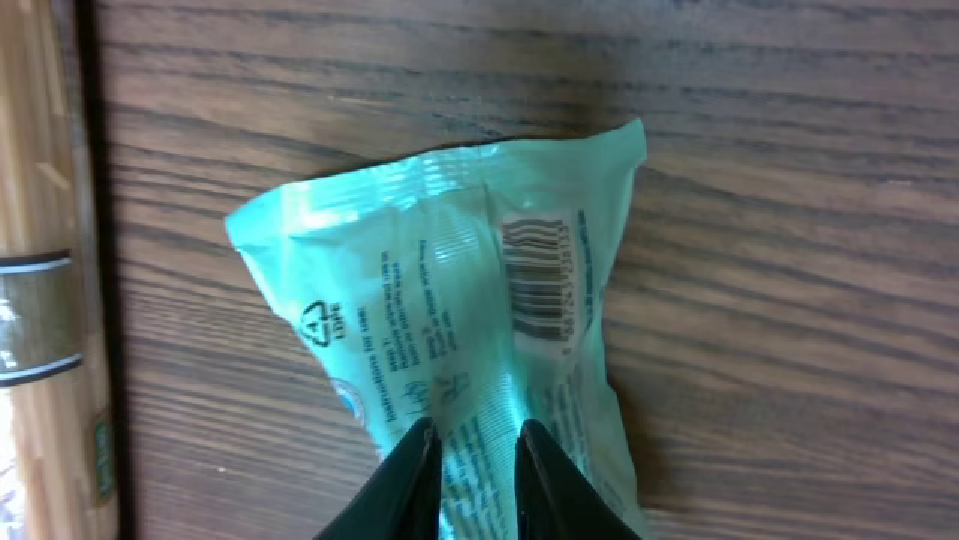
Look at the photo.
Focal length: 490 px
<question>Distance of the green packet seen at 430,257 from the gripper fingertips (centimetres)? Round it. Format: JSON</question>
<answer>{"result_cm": 4}</answer>
